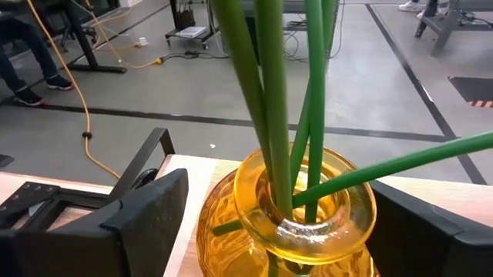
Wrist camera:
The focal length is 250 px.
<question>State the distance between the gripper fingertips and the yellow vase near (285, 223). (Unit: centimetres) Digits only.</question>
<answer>2.8</answer>
